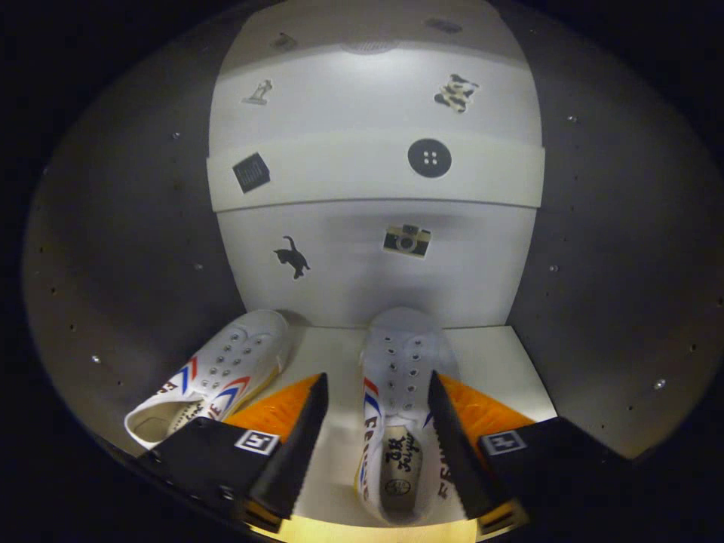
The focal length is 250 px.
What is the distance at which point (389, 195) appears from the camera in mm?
217

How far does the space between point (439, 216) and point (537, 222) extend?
4.16 inches

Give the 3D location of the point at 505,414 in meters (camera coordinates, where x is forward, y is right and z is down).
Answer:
(0.080, 0.064, 0.075)

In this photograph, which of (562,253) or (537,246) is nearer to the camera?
(562,253)

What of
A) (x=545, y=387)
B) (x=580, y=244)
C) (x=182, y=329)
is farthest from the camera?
(x=182, y=329)

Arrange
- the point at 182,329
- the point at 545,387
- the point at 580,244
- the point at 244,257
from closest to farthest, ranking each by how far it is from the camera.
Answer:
the point at 580,244, the point at 545,387, the point at 182,329, the point at 244,257

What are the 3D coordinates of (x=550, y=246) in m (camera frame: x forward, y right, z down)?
(0.179, 0.173, -0.029)

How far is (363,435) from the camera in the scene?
149 mm

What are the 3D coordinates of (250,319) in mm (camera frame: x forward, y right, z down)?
(259, -130, 61)

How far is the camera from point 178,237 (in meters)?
0.187

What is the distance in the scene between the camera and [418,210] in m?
0.220

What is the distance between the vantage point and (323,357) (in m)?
0.236

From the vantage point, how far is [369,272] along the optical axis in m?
0.259

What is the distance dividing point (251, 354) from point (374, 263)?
0.522 feet

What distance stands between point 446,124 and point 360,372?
271 mm

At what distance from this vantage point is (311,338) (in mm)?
266

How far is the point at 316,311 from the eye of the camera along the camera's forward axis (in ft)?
0.965

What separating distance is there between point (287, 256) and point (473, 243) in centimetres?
19.5

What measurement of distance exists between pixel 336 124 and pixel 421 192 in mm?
109

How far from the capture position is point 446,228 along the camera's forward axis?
225mm

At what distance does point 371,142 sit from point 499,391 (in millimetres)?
281

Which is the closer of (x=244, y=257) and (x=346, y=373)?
(x=346, y=373)
